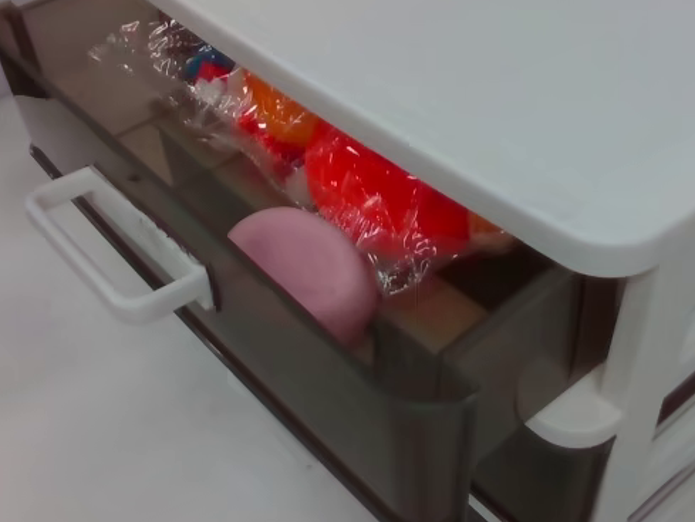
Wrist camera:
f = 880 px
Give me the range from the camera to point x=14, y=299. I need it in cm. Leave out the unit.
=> 67.5
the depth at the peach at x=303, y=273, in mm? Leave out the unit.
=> 356
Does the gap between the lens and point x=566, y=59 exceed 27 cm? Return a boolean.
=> true
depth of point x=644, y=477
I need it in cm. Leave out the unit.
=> 39.9
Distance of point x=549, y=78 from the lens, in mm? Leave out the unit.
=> 340
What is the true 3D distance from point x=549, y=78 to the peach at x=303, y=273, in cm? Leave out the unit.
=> 12.1
